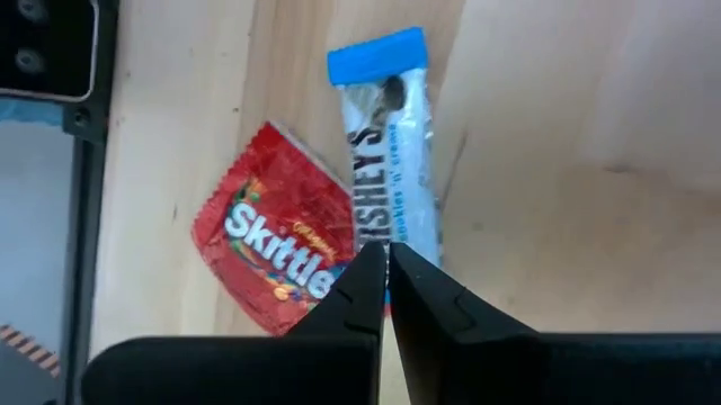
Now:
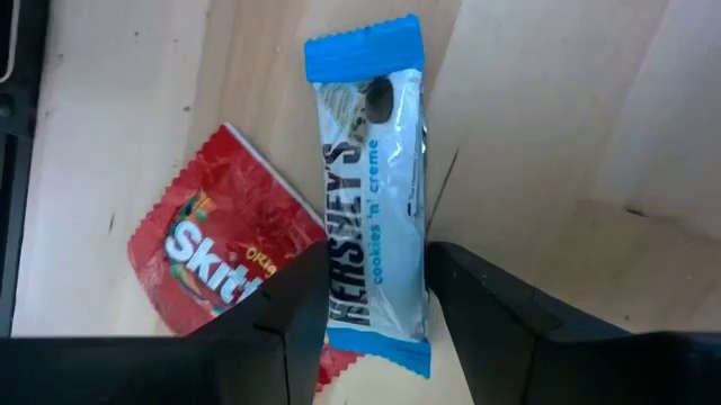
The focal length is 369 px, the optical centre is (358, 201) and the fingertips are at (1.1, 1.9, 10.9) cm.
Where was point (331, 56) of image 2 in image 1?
[350, 63]
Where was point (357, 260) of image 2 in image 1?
[384, 223]
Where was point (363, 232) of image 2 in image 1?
[388, 198]
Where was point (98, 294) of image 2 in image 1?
[167, 271]
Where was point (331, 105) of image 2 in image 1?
[355, 99]
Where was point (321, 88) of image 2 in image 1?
[345, 88]
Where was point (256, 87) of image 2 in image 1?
[294, 88]
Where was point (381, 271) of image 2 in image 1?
[405, 229]
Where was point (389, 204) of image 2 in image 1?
[407, 174]
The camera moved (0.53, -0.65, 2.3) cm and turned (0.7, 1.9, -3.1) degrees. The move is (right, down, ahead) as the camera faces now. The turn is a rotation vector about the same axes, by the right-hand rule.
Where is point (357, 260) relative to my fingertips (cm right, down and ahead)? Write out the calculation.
Same point in image 1: (384, 223)
Lens distortion: small
Corrected for the turn = (384, 223) rotated by (-0.7, -1.9, 3.1) degrees = (370, 229)
Disparity in y = 229 - 260 = -31 px
Pixels from centre = 229 - 201 = 28 px
Depth = (focal length * move down - pixels from centre * move ahead) / disparity = (369 * (-0.65) - 28 * 2.3) / (-31) = (-239.85 - 64.4) / (-31) = -304.25 / (-31) = 9.8 cm
Right of the camera = (x - centre x) * depth / focal length = (357 - 358) * 9.8 / 369 = 0.0 cm
Down from the camera = (y - centre y) * depth / focal length = (260 - 201) * 9.8 / 369 = 1.6 cm
Offset = (right, down, depth) - fingertips = (0.0, 1.6, 9.8) - (1.1, 1.9, 10.9) = (-1.1, -0.3, -1.1) cm
Between the fingers? yes
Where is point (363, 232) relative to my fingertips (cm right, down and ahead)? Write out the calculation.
Same point in image 1: (388, 198)
Lens distortion: small
Corrected for the turn = (388, 198) rotated by (-0.7, -1.9, 3.1) degrees = (376, 204)
Disparity in y = 204 - 232 = -28 px
Pixels from centre = 204 - 201 = 3 px
Depth = (focal length * move down - pixels from centre * move ahead) / disparity = (369 * (-0.65) - 3 * 2.3) / (-28) = (-239.85 - 6.9) / (-28) = -246.75 / (-28) = 8.8 cm
Right of the camera = (x - centre x) * depth / focal length = (363 - 358) * 8.8 / 369 = 0.1 cm
Down from the camera = (y - centre y) * depth / focal length = (232 - 201) * 8.8 / 369 = 0.7 cm
Offset = (right, down, depth) - fingertips = (0.1, 0.7, 8.8) - (1.1, 1.9, 10.9) = (-1.0, -1.2, -2.1) cm
Between the fingers? maybe
